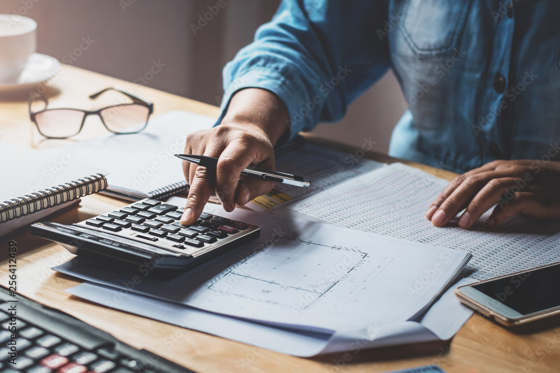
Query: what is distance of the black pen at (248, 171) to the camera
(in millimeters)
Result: ~701 mm
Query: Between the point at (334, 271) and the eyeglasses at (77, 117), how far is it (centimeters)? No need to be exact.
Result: ~41 cm
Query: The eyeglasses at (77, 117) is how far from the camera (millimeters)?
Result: ~878 mm
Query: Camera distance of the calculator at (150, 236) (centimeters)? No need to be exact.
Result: ~60 cm
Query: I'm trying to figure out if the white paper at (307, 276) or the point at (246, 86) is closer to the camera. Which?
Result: The white paper at (307, 276)
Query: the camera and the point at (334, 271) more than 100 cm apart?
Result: No
